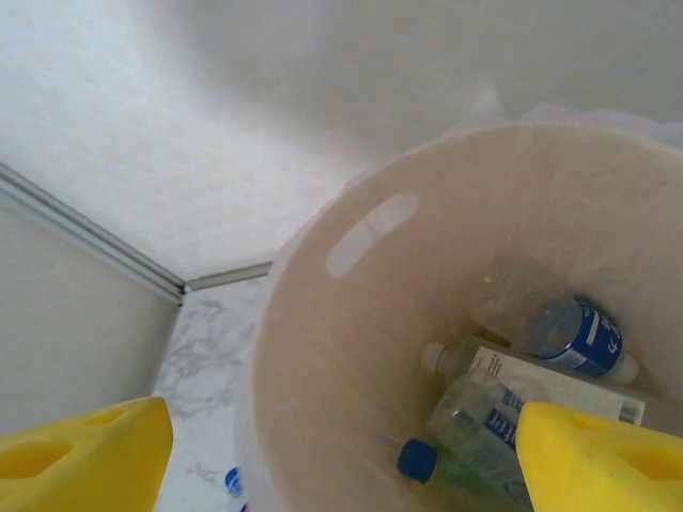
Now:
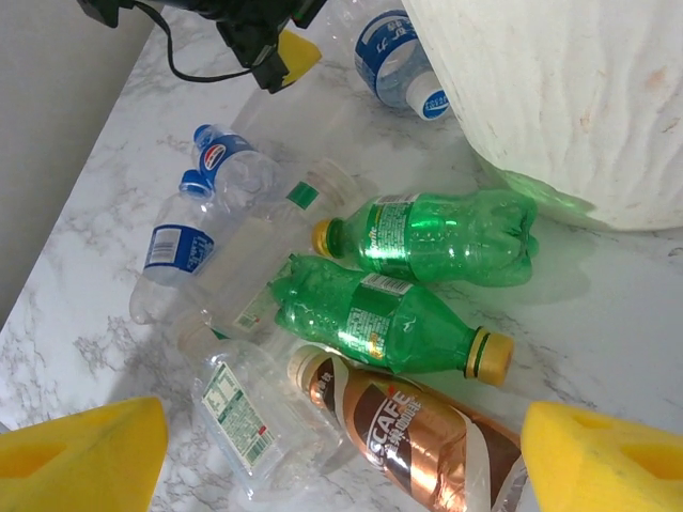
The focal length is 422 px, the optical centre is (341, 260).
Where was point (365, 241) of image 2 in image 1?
out of view
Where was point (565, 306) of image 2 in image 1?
out of view
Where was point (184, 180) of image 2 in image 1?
out of view
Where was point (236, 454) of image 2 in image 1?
out of view
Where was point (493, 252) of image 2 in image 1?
out of view
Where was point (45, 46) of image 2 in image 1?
[82, 393]
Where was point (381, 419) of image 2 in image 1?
out of view
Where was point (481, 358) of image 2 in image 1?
out of view
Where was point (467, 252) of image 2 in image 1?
out of view
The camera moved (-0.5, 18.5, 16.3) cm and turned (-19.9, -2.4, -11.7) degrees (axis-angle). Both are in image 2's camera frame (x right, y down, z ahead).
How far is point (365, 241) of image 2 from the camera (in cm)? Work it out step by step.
Same point in image 1: out of view, so can't triangulate
Estimated depth ≈ 28.5 cm
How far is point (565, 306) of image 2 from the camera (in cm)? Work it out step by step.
Same point in image 1: out of view, so can't triangulate
Estimated depth ≈ 26.5 cm
